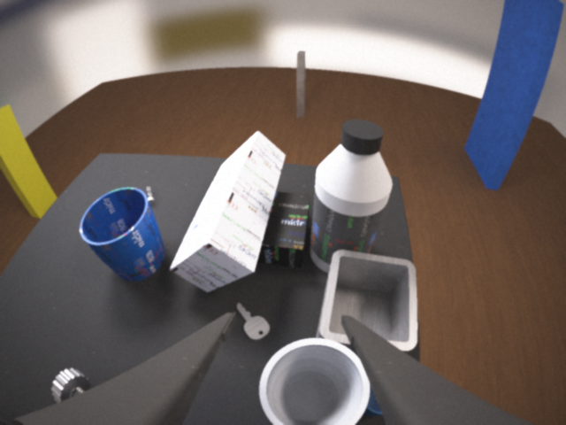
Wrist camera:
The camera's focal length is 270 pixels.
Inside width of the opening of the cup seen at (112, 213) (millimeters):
72
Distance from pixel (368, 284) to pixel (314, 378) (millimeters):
97
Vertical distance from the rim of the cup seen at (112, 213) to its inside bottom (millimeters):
65
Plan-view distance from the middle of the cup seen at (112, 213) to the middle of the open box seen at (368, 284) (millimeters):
240
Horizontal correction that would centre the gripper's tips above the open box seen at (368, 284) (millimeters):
72
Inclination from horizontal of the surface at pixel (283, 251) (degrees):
89
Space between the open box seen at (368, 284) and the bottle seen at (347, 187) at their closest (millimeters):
8
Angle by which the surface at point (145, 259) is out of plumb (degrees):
6
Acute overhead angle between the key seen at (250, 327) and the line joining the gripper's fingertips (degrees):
51
